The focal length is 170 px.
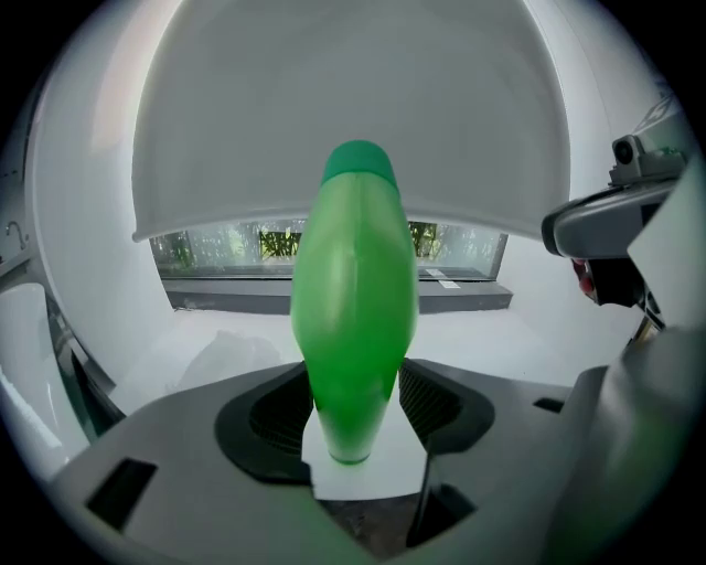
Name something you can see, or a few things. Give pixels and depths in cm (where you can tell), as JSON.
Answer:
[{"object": "ledge", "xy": [520, 342]}, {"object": "bottle", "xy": [353, 309], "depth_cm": 5.2}]

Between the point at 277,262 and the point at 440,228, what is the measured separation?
449 mm

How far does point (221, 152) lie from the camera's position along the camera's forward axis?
130 mm

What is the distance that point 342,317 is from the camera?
53 mm

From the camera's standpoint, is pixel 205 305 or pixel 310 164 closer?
pixel 310 164

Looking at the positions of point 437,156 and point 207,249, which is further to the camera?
point 207,249

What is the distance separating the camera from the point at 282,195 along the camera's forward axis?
0.154 m

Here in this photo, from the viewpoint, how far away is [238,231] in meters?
0.391

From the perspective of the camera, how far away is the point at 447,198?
15.6 cm

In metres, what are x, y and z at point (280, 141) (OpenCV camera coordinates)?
(-0.073, -0.141, 0.132)

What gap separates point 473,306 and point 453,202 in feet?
0.915

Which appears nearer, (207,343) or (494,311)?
(207,343)

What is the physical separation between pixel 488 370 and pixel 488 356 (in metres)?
0.030

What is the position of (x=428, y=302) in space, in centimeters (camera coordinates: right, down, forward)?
(15.5, 4.6, 32.5)

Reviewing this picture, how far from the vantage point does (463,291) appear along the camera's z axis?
33.8 cm

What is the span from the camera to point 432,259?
1.456 feet

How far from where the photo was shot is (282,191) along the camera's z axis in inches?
6.01

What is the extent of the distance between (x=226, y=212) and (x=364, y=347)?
0.681ft
